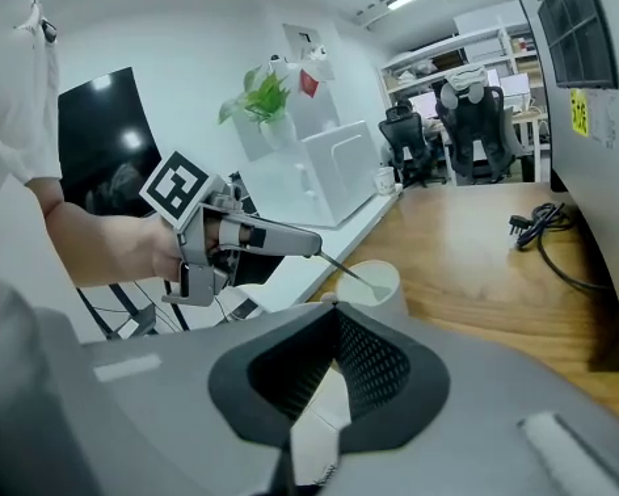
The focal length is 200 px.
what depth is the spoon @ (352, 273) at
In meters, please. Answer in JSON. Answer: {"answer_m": 0.260}
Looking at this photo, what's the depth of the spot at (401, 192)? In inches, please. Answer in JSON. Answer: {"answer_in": 24.8}
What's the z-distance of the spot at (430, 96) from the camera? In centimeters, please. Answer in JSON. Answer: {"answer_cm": 172.5}
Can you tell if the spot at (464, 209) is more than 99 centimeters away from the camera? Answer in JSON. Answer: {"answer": false}
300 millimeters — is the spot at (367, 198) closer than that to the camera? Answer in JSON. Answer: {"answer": false}
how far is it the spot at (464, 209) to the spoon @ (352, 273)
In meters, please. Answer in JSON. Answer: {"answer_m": 0.380}
